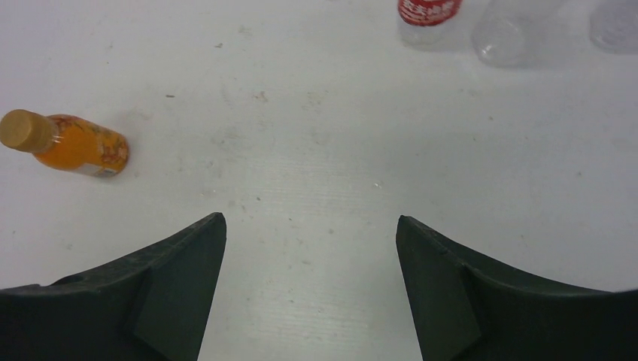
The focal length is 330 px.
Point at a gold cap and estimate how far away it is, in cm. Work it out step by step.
Location: (23, 130)
Edges: (23, 151), (33, 112)
Span in pixels = sqrt((33 - 23)^2 + (151 - 112)^2) = 40 px
True span ≈ 3.9 cm
Depth = focal length * true span / span in pixels = 330 * 3.9 / 40 = 32.2 cm
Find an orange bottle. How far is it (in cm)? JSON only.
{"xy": [83, 149], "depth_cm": 35.7}
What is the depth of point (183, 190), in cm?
40.4
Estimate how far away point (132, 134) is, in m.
0.426
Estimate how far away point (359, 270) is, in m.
0.360
